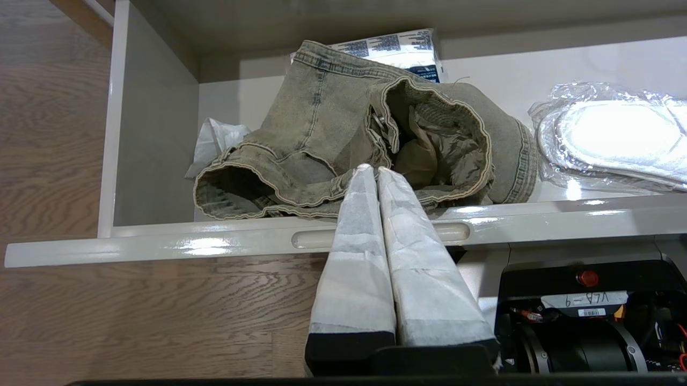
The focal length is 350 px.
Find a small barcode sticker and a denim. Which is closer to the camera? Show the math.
Small barcode sticker: at (592, 311), depth ≈ 54.9 cm
Denim: at (387, 132), depth ≈ 26.8 cm
Comparison: 26.8 < 54.9
Closer: denim
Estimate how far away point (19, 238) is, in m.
0.918
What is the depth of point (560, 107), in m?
0.450
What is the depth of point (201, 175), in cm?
32.1
